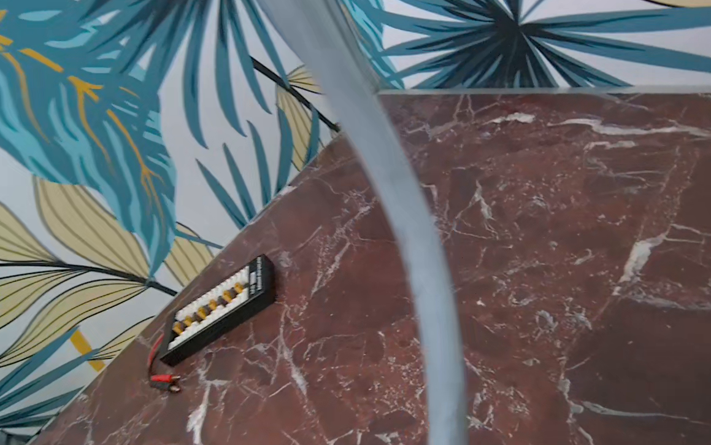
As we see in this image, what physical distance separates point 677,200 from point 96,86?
2.057ft

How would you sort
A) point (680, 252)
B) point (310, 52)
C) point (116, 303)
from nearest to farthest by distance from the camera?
point (310, 52)
point (680, 252)
point (116, 303)

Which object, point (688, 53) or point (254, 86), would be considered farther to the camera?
point (254, 86)

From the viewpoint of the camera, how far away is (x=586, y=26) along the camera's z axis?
0.409m

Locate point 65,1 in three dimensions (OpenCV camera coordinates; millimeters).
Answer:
(-336, -235, 525)

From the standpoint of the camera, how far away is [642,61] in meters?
0.389

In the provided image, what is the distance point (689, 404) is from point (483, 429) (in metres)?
0.104

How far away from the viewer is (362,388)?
299 millimetres

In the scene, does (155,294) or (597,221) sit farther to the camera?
(155,294)

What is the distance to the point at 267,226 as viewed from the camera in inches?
22.25

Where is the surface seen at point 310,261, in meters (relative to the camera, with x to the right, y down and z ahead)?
(-0.050, 0.042, 0.456)

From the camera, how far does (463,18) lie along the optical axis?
0.514 metres

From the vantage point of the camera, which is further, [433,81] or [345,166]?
[433,81]

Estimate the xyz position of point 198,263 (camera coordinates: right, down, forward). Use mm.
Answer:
(-249, 64, 665)

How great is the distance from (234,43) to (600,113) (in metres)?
0.494

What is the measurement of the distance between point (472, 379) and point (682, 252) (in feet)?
0.489

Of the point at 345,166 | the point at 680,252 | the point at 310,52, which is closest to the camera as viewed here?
the point at 310,52

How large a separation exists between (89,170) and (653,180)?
0.625m

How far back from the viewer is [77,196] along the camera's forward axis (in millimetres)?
563

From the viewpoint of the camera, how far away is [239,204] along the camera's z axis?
68.3 centimetres

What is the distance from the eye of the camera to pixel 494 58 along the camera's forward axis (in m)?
0.515

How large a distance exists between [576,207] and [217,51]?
52.4 centimetres

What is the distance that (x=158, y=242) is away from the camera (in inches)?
24.66
